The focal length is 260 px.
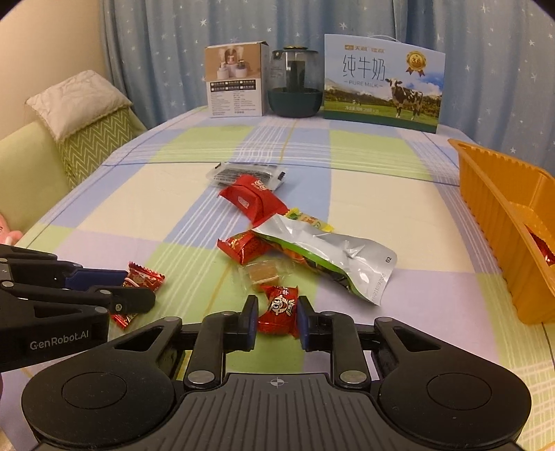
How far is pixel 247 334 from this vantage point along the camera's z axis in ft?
0.294

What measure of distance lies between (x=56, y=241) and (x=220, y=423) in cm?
33.0

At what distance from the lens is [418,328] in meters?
0.153

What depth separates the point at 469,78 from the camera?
0.480 m

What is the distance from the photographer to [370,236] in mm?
227

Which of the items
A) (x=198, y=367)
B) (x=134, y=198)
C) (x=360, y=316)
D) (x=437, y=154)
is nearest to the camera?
(x=198, y=367)

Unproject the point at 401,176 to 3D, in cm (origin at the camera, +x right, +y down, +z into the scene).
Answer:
(16.8, -8.7, 31.6)

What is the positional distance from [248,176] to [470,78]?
2.435 ft

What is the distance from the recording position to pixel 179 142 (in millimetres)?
436

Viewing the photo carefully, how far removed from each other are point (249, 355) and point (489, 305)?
19.3 cm

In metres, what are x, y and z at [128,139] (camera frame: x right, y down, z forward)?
(-0.692, -0.470, 1.004)

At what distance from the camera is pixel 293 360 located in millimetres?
144

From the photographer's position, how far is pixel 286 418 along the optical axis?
4.5 centimetres

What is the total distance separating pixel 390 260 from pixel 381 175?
17.6 cm

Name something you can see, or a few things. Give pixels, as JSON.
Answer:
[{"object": "red packet", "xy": [543, 248]}, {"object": "orange tray", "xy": [500, 208]}]

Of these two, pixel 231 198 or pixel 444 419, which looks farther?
pixel 231 198

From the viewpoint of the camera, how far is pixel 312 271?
196 millimetres
